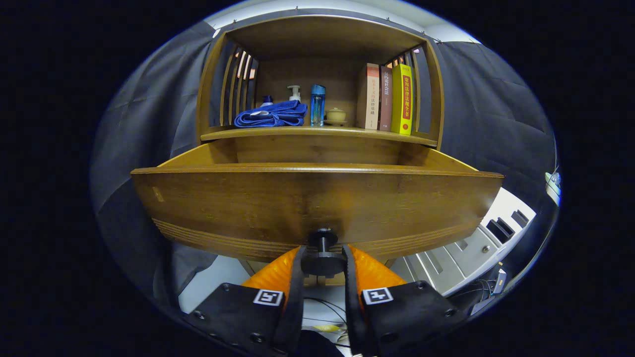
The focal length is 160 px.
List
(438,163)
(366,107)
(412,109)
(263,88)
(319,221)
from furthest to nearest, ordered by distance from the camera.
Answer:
1. (263,88)
2. (366,107)
3. (412,109)
4. (438,163)
5. (319,221)

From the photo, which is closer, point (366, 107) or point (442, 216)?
point (442, 216)

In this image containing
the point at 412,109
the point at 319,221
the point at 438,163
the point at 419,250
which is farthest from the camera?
the point at 412,109

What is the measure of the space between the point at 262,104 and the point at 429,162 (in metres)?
0.606

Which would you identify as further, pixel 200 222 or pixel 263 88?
pixel 263 88

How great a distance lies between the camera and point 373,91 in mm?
411

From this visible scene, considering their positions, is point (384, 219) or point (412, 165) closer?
point (384, 219)

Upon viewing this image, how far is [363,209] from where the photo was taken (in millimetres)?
137

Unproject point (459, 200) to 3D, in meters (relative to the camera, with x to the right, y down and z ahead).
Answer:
(0.166, 0.021, 0.143)

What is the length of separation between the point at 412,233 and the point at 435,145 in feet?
0.907

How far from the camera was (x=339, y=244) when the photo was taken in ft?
0.516

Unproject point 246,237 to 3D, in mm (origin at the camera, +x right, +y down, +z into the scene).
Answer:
(-80, 64, 150)

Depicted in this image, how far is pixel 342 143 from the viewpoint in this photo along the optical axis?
42.1cm

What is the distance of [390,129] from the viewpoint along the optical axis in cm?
47.0

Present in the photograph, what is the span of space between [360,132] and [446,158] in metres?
0.193

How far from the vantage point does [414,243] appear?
16.6 cm

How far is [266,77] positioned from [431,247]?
2.621 ft

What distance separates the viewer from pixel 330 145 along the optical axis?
42.3 centimetres

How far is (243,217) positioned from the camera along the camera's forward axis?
13.6cm

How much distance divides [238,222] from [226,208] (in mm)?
19

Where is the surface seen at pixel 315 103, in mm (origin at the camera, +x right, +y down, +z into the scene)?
(-26, -346, 532)

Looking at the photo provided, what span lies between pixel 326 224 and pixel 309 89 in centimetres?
63.0

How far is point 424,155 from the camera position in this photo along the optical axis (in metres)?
0.332
